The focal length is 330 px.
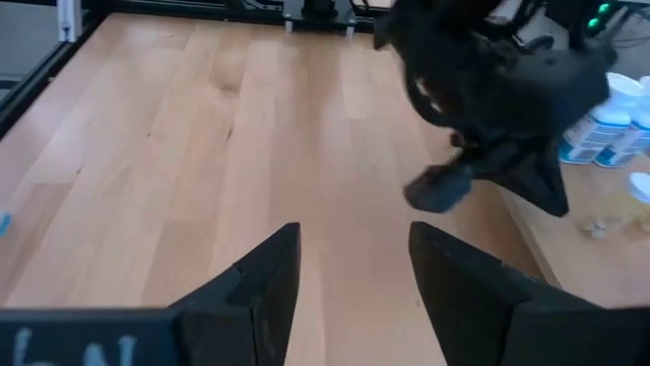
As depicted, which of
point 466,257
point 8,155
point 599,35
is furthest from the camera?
point 8,155

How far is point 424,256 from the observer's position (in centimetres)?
9.1

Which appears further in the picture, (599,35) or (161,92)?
(161,92)

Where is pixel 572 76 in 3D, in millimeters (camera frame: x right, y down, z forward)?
(142, -60, 184)

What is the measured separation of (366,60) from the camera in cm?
53.4

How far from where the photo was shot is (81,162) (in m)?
0.325

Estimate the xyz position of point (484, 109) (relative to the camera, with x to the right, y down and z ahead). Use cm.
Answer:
(10.7, -4.8, 21.4)

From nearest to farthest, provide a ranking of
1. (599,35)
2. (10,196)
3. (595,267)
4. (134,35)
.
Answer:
(599,35)
(595,267)
(10,196)
(134,35)

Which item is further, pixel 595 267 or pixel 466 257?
pixel 595 267

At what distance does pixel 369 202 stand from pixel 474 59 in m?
0.162

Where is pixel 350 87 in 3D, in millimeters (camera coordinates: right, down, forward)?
(41, -137, 473)

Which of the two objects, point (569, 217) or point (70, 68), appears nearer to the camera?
point (569, 217)

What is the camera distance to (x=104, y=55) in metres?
0.461

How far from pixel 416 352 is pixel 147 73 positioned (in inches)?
18.06

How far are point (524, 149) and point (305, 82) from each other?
30.9cm

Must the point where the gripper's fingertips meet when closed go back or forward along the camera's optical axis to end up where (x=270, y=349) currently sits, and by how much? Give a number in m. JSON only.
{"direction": "back", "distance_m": 0.039}

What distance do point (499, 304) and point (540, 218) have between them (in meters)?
0.281

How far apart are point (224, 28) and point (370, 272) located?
0.481m

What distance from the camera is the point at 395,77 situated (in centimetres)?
50.7

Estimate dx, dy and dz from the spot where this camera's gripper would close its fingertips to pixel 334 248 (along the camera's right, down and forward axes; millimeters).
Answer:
(0, 40, 181)

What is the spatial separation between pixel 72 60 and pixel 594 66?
574mm

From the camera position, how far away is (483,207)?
34.2 centimetres

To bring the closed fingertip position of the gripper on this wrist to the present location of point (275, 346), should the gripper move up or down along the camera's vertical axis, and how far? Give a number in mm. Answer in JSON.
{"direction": "down", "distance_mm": 19}

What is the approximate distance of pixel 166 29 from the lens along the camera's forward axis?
529mm

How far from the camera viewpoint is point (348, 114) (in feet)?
1.408

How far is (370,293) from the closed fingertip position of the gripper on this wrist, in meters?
0.173

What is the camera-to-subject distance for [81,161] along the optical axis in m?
0.326
